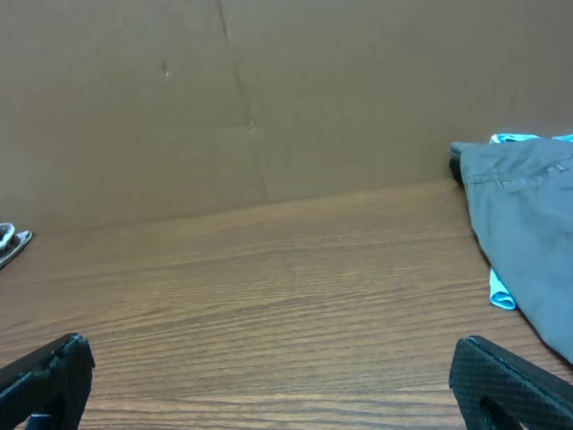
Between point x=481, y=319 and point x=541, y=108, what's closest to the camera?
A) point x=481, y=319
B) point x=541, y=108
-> A)
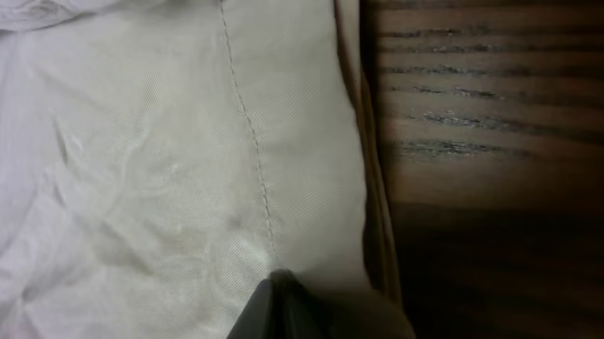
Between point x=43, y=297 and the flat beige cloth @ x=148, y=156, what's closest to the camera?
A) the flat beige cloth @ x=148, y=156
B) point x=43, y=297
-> A)
